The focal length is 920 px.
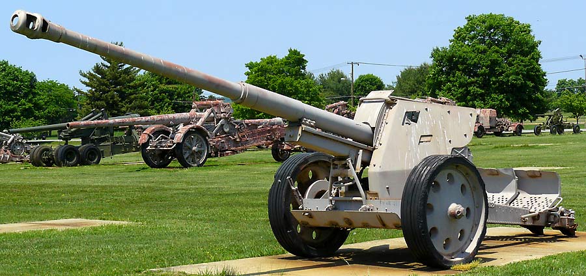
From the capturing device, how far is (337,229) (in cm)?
1064

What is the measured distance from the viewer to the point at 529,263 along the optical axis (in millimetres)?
9227

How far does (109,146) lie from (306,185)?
31966 millimetres

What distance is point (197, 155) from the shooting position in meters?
35.2

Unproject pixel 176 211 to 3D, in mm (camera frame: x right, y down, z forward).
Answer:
(-2146, 1364, 17031)

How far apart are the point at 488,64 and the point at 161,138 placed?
4769 centimetres

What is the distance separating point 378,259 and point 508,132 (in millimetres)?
68759

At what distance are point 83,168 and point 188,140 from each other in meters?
5.13

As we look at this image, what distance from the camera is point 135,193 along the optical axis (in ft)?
72.0

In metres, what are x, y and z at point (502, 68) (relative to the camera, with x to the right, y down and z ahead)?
(17.73, -5.91, 77.88)

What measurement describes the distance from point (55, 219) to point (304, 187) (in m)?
6.96

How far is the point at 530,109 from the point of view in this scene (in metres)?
79.6

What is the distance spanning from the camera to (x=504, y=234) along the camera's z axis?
1248 cm

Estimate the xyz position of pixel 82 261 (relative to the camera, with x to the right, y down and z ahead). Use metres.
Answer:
(-2.34, 1.37, 10.25)

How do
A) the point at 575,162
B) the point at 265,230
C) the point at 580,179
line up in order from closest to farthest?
the point at 265,230
the point at 580,179
the point at 575,162

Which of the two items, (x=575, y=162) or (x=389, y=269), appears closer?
(x=389, y=269)

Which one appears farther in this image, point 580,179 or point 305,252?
point 580,179

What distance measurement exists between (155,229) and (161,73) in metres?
6.08

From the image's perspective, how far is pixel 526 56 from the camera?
78.6 meters

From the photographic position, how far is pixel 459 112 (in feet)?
34.7

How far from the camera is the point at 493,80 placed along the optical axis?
77375 millimetres

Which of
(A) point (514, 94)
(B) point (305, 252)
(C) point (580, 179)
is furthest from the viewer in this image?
(A) point (514, 94)

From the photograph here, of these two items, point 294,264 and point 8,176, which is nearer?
point 294,264
